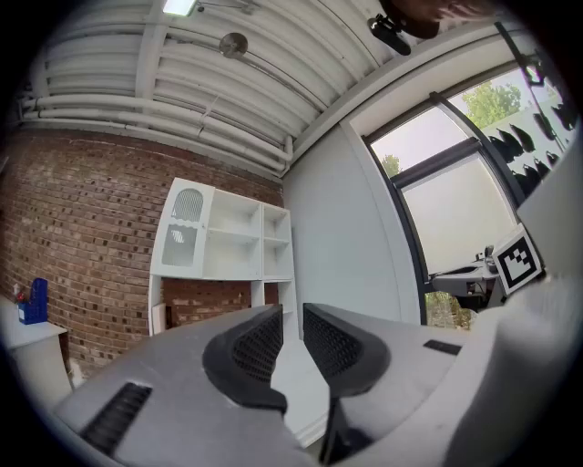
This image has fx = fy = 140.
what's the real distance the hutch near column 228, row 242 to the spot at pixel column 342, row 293 39.0 inches
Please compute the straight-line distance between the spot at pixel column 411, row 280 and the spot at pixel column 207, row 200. 54.0 inches
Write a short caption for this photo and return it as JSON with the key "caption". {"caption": "A gripper's view of a room with a brick wall, a white shelf unit and a tall window"}
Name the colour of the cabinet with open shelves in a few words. White
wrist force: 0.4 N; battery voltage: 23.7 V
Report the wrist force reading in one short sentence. The wrist force reading is 0.4 N.
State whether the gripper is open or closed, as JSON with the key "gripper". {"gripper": "open"}
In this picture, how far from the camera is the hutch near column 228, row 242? 42.6 inches
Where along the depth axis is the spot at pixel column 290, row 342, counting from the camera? 35.3 inches
